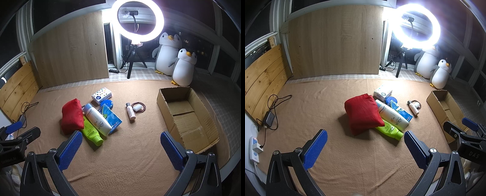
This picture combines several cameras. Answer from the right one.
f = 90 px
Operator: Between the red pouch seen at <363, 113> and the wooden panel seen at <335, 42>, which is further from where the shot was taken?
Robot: wooden panel
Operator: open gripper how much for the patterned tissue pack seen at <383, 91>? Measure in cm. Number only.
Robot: 6.5
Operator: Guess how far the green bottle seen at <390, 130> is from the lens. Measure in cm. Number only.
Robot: 30.1
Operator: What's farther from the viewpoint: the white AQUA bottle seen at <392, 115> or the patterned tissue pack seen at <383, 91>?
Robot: patterned tissue pack
